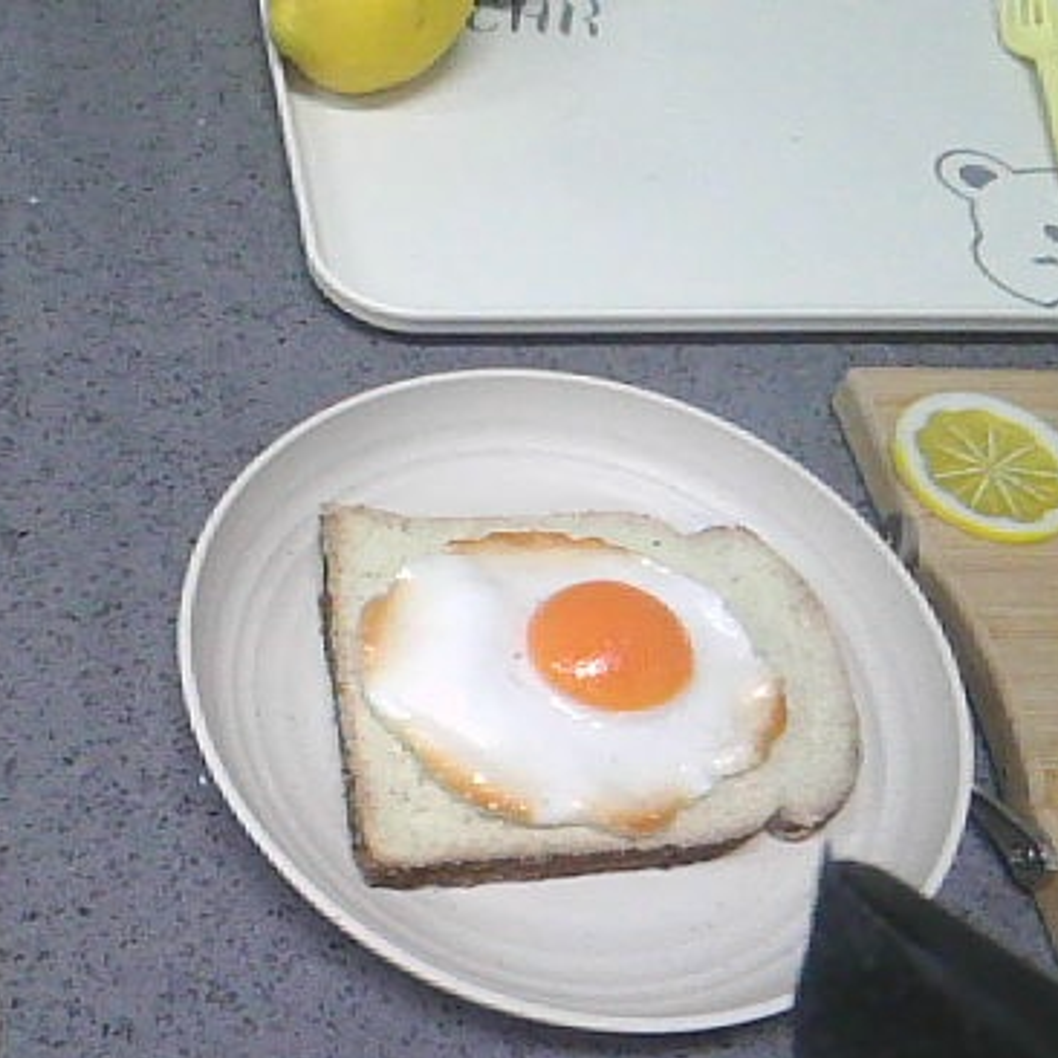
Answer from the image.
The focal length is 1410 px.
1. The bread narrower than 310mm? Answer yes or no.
yes
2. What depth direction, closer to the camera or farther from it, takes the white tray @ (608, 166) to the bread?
closer
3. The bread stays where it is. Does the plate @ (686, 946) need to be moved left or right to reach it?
left
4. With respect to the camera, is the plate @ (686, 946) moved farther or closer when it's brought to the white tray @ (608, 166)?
farther
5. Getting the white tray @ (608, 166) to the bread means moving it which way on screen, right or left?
left
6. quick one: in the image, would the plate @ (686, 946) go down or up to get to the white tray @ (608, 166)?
up
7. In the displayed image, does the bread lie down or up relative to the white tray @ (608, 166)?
down
